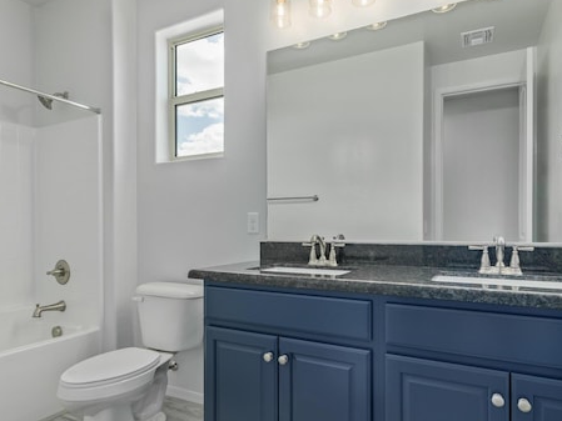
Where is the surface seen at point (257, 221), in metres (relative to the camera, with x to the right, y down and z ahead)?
(-0.13, 0.07, 2.24)

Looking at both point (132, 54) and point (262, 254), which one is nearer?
point (262, 254)

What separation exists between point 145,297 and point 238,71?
1.43 metres

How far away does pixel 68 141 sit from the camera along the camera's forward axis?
2.85m

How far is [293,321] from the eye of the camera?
1.46 metres

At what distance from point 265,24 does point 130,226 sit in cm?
154

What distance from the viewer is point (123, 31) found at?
2.72 meters

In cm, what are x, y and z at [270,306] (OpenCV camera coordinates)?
(-4, 37, 151)

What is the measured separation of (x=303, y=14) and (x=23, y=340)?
2773 millimetres

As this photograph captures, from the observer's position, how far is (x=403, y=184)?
1.83 m

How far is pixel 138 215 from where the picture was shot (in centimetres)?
274

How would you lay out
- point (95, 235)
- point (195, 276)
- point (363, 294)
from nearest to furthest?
point (363, 294) → point (195, 276) → point (95, 235)

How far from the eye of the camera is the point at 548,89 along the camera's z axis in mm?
1588

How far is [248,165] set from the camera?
2.30 meters

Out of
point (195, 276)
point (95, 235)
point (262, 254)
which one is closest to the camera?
point (195, 276)

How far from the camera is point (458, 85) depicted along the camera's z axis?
173cm

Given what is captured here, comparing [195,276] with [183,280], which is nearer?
[195,276]

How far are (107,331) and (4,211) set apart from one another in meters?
1.15

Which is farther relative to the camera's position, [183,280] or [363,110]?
[183,280]

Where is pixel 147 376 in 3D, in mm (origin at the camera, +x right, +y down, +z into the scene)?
(-648, 810, 1914)

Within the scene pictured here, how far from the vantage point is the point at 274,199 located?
7.10 ft

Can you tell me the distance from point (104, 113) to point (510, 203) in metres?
2.45

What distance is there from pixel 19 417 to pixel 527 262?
2.59 metres
